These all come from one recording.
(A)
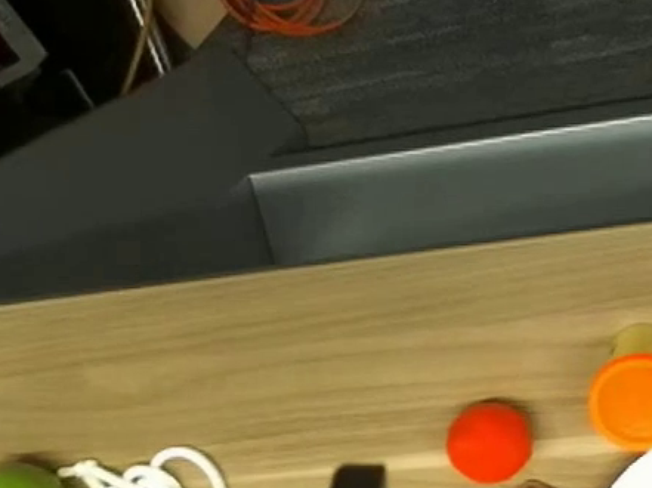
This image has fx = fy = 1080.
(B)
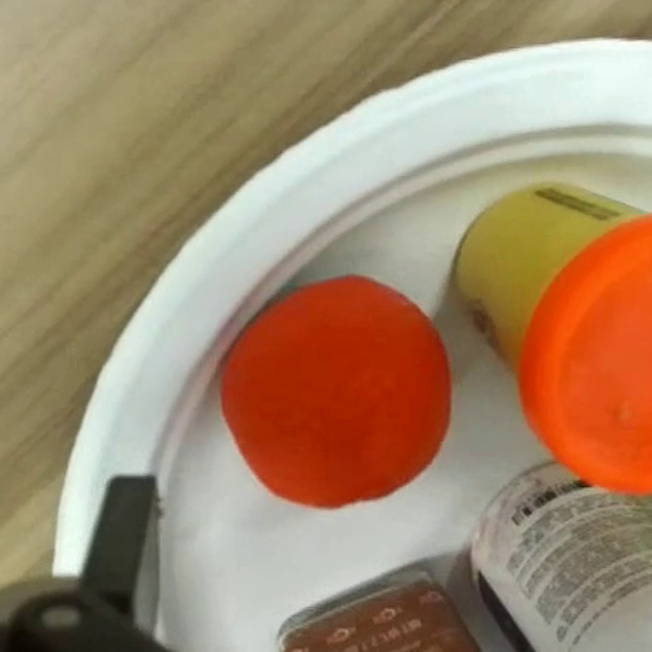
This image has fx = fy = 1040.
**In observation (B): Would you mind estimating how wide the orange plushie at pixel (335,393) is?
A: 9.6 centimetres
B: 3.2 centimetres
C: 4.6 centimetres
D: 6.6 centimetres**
C

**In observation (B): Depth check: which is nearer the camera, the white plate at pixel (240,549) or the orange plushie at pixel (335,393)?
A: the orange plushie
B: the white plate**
A

